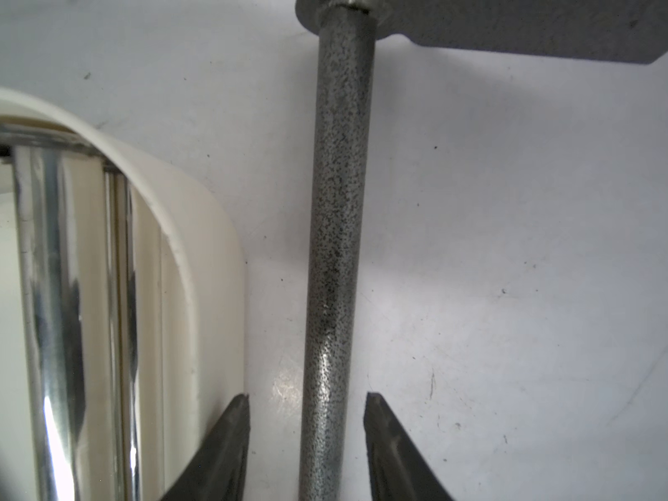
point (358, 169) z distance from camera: 11.2 centimetres
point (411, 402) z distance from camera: 15.5 centimetres
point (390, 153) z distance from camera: 13.5 centimetres
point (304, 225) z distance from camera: 13.8 centimetres
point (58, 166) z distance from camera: 7.3 centimetres
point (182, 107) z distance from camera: 12.5 centimetres
